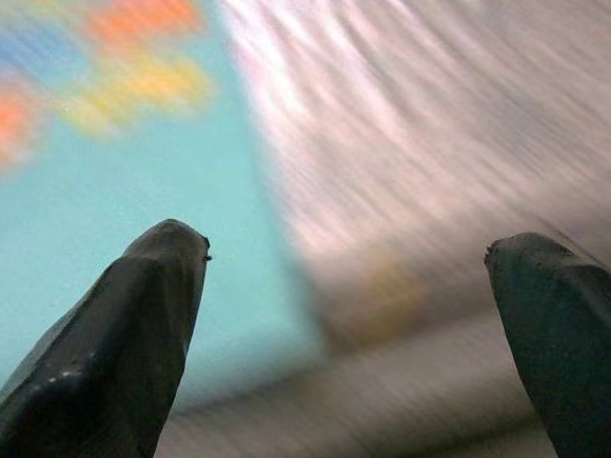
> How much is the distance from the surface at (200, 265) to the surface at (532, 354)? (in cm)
That's roughly 7.3 centimetres.
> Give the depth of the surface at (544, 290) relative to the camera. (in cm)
Depth: 7.7 centimetres.
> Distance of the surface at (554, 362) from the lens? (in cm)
Around 7.5 centimetres.
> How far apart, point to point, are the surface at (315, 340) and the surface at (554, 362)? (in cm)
Close to 14.6 centimetres.
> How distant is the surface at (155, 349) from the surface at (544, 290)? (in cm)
The distance is about 7.0 centimetres.
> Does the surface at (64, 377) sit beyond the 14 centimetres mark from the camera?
no
